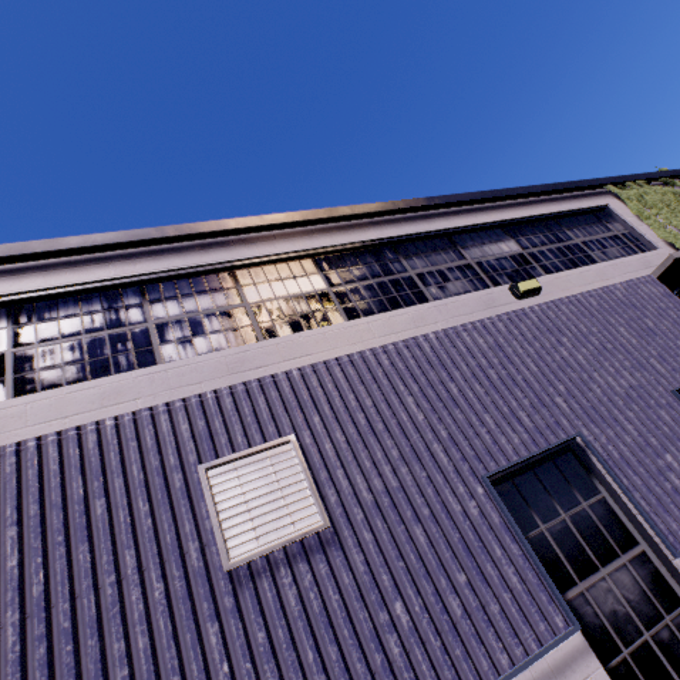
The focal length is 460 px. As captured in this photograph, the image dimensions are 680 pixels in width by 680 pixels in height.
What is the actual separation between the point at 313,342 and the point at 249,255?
177 centimetres

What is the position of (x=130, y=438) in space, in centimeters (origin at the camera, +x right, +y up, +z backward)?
(-207, -97, -465)

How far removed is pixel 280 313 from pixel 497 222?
4.75 meters

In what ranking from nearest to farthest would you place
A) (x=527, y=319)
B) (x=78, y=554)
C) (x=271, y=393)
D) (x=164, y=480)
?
(x=78, y=554)
(x=164, y=480)
(x=271, y=393)
(x=527, y=319)

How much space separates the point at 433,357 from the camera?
19.6 feet

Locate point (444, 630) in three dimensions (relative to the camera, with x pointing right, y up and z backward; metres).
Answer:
(0.92, -2.52, -4.08)

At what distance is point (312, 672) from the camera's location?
3758 mm

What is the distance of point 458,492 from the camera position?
192 inches

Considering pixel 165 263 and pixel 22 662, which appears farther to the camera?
pixel 165 263

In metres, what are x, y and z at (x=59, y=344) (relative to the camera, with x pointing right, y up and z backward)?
(-3.20, -0.04, -5.33)

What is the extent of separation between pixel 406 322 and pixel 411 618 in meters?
3.48

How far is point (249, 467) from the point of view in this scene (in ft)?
15.3

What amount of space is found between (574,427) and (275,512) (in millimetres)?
3797

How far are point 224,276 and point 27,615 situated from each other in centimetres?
414

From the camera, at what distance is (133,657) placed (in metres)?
3.63

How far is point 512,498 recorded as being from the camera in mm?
5115

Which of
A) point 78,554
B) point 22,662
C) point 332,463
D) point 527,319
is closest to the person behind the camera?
point 22,662

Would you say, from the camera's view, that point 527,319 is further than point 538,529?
Yes

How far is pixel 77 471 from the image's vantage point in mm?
4378

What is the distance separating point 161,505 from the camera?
14.2ft

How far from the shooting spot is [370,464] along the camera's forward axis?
4916mm

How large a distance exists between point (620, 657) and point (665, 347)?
4564 millimetres

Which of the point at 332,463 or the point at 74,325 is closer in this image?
the point at 332,463
